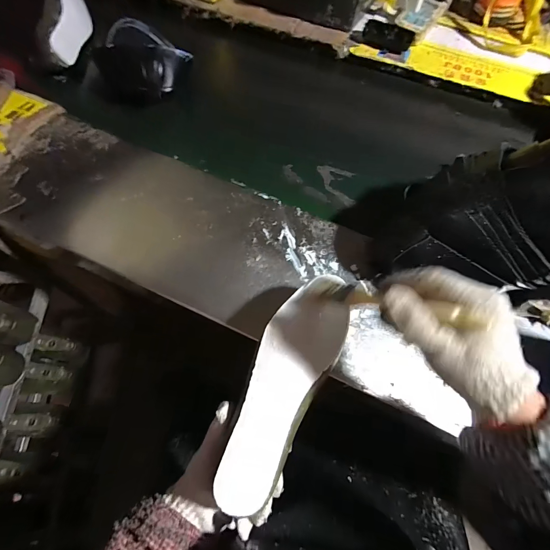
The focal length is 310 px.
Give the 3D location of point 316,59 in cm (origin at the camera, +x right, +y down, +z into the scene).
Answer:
(9.6, -49.9, 71.6)

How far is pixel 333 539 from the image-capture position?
0.314 meters

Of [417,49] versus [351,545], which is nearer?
[351,545]

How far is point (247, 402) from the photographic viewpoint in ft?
0.991

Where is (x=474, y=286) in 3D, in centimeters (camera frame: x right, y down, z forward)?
(14.8, 0.9, 23.0)

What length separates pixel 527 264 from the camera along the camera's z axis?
13.84 inches

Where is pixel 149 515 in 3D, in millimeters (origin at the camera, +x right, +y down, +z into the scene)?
(-120, 230, 295)

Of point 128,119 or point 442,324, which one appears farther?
point 128,119

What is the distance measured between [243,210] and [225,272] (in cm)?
11.2

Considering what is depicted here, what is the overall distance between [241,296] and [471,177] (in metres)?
0.317

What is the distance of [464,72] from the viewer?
0.665 meters

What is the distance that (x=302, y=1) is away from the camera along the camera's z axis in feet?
2.279

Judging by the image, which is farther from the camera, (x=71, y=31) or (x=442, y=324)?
(x=71, y=31)

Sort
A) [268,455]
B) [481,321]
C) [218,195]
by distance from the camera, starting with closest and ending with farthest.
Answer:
[481,321] → [268,455] → [218,195]

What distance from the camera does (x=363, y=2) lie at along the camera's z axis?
69.7 cm

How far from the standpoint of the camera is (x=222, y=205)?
18.93 inches

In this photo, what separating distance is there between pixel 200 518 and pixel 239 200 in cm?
40.4

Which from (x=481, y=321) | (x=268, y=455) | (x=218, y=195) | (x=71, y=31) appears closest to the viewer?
(x=481, y=321)

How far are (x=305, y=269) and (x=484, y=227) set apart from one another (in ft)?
0.717

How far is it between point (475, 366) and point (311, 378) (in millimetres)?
148

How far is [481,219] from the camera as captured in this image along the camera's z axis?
0.349 meters

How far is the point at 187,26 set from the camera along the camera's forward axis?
2.463ft

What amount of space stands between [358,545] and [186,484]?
18.6 centimetres
